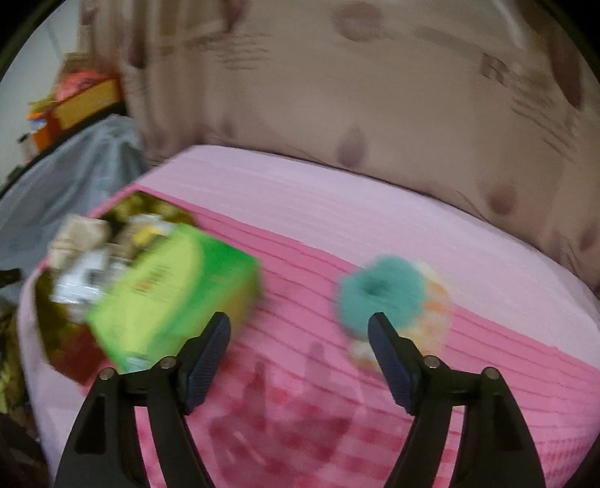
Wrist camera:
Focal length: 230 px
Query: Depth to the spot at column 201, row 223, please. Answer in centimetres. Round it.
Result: About 31 centimetres.
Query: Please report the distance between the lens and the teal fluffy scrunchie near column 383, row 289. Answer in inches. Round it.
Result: About 7 inches.
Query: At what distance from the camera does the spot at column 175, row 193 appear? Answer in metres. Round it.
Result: 0.37 metres.
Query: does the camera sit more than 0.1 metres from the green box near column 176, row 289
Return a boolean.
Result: true
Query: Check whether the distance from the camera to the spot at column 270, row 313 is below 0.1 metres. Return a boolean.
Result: false
